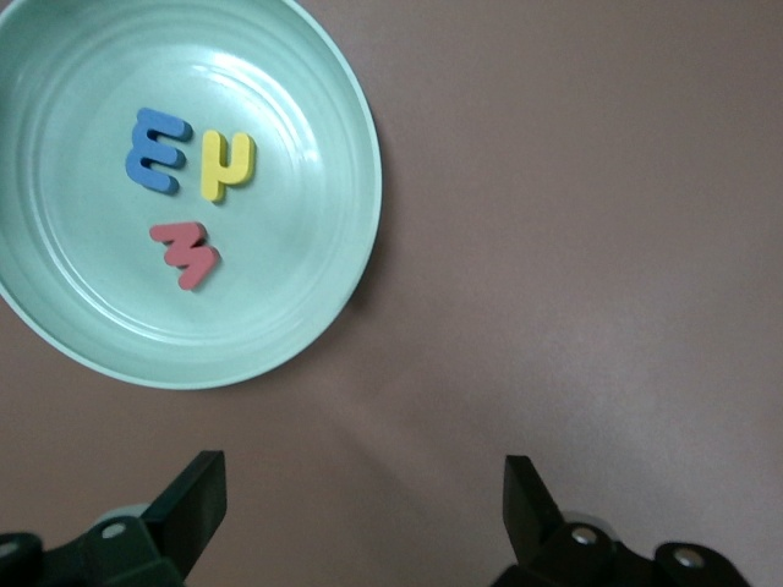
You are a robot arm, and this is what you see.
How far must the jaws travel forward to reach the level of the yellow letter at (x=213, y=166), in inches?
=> Close to 3.1 in.
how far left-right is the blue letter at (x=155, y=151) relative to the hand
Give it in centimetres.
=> Roughly 10.8 cm left for the blue letter at (x=155, y=151).
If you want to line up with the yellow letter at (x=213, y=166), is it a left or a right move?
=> For the yellow letter at (x=213, y=166), it's left.
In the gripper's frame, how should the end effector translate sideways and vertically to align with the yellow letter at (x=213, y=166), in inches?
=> In the tool frame, pointing the fingers straight at the yellow letter at (x=213, y=166) calls for a shift of 3.1 in left and 4.8 in up.
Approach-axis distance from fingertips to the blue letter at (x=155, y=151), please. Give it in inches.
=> That'd be 3.2 in.
